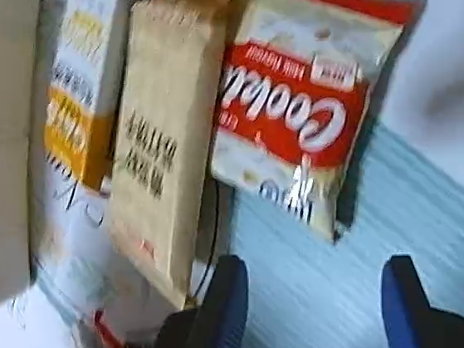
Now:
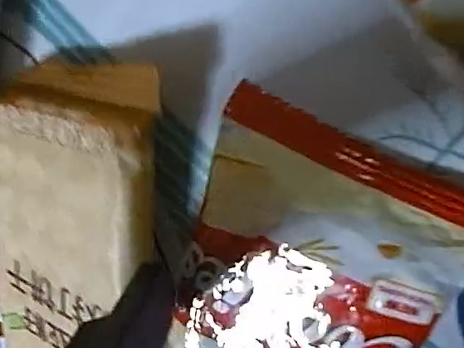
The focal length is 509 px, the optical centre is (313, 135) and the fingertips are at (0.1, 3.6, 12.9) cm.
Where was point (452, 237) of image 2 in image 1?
[369, 25]
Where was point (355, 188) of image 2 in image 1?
[307, 3]
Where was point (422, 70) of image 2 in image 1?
out of view
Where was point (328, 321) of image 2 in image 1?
[288, 96]
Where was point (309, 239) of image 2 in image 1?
[275, 34]
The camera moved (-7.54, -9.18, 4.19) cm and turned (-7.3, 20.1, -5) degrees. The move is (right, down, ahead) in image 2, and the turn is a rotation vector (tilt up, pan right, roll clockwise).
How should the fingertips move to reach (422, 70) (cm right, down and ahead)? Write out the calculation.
In image 1: out of view, so can't triangulate
Estimated depth ≈ 12.5 cm
Right of the camera ≈ 2.8 cm
Down from the camera ≈ -1.7 cm
From the fingertips = (right, down, depth) - fingertips = (2.8, -1.7, 12.5) - (0.1, 3.6, 12.9) = (2.7, -5.3, -0.4) cm
Between the fingers? no
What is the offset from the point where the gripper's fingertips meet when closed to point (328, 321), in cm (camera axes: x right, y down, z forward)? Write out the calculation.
In image 1: (288, 96)
Lens distortion: small
With the camera's turn undone = (288, 96) rotated by (7.3, -20.1, 5) degrees = (103, 12)
Parallax in y = 12 - 321 = -309 px
Pixels from centre = 12 - 135 = -123 px
Depth = (focal length · move down - pixels from centre · move ahead) / parallax = (509 · (-9.18) - (-123) · 4.19) / (-309) = (-4672.62 - (-515.37)) / (-309) = -4157.25 / (-309) = 13.5 cm
Right of the camera ≈ 0.4 cm
Down from the camera ≈ 5.1 cm
From the fingertips = (right, down, depth) - fingertips = (0.4, 5.1, 13.5) - (0.1, 3.6, 12.9) = (0.3, 1.5, 0.6) cm
Between the fingers? maybe
